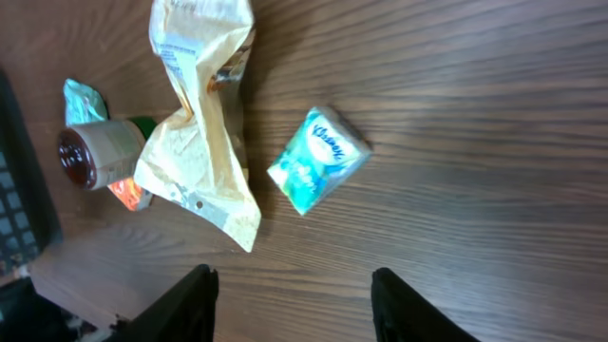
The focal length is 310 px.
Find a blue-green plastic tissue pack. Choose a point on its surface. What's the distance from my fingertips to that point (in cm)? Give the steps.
Where the fingertips would meet: pixel (300, 282), depth ≈ 9.5 cm
Blue-green plastic tissue pack: pixel (326, 152), depth ≈ 22.2 cm
Forward = object depth − fingertip depth = 22.2 − 9.5 = 12.7 cm
Right of the fingertips ≈ 1.8 cm
Down from the fingertips ≈ -4.7 cm
Distance = √(forward² + right² + down²) = √(12.7² + 1.8² + (-4.7)²) = 13.7 cm
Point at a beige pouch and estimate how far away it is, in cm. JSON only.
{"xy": [191, 170], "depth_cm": 29.7}
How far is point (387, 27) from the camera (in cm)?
20.7
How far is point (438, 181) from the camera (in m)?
0.218
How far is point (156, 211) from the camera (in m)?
0.409
